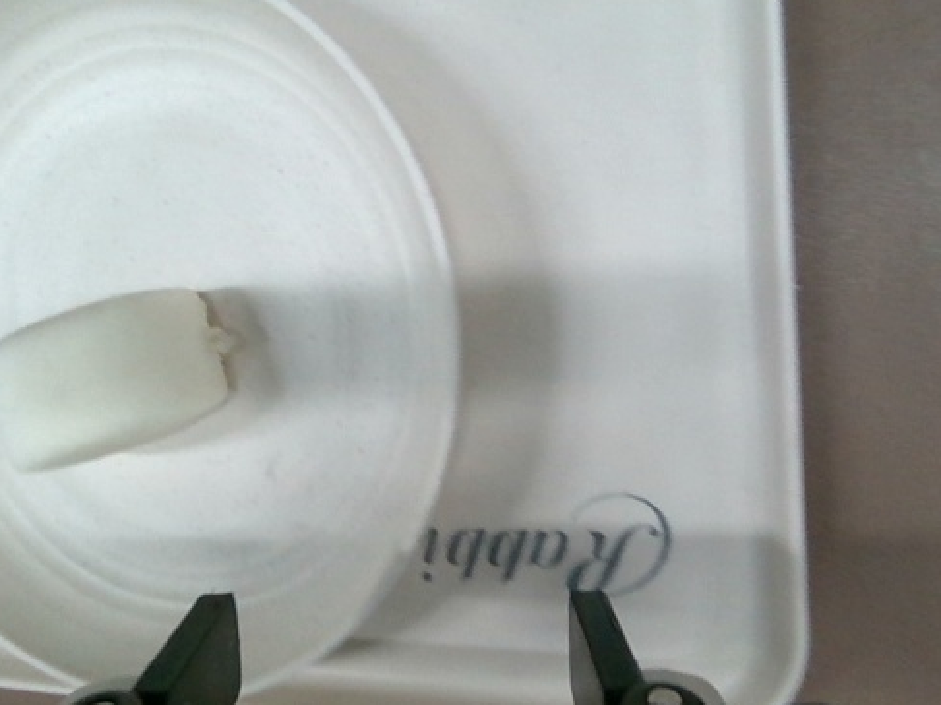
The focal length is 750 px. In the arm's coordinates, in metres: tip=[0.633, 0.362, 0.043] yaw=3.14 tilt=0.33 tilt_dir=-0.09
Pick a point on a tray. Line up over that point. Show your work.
Tray: at (570, 39)
Spot straight below the gripper: (457, 557)
Offset right in the picture ~ 0.031 m
Offset up in the picture ~ 0.130 m
Picture right, in the arm's axes = (cos(yaw), sin(yaw)) = (cos(3.14), sin(3.14)) = (-1.000, 0.002)
Picture up, in the arm's axes = (-sin(yaw), cos(yaw)) = (-0.002, -1.000)
Move = offset right * picture right + offset up * picture up = 0.031 * (-1.000, 0.002) + 0.130 * (-0.002, -1.000) = (-0.031, -0.130) m
Goal = tip + move = (0.633, 0.362) + (-0.031, -0.130) = (0.602, 0.232) m
Distance to move = sqrt((-0.031)**2 + (-0.130)**2) = 0.134 m
Lined up before the move (within 0.02 m)? 0.134 >= 0.02, so no
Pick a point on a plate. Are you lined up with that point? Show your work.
Plate: at (122, 121)
Spot straight below the gripper: (457, 557)
Offset right in the picture ~ -0.099 m
Offset up in the picture ~ 0.122 m
Picture right, in the arm's axes = (cos(yaw), sin(yaw)) = (cos(3.14), sin(3.14)) = (-1.000, 0.002)
Picture up, in the arm's axes = (-sin(yaw), cos(yaw)) = (-0.002, -1.000)
Move = offset right * picture right + offset up * picture up = -0.099 * (-1.000, 0.002) + 0.122 * (-0.002, -1.000) = (0.099, -0.122) m
Goal = tip + move = (0.633, 0.362) + (0.099, -0.122) = (0.732, 0.240) m
Distance to move = sqrt(0.099**2 + (-0.122)**2) = 0.157 m
Lined up (within 0.02 m)? 0.157 >= 0.02, so no
